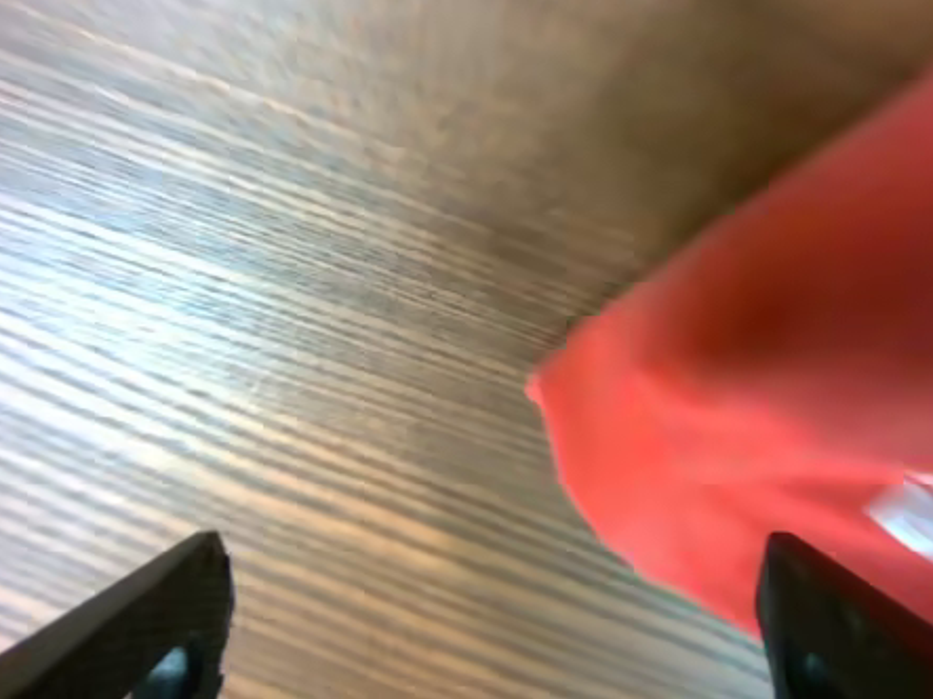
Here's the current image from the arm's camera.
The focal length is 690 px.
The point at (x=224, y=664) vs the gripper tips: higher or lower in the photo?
lower
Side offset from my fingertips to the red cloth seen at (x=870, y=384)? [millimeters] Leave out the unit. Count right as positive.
80
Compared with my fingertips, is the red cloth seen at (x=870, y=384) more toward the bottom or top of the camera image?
top
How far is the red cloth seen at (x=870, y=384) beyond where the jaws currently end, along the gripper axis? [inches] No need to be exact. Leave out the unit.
2
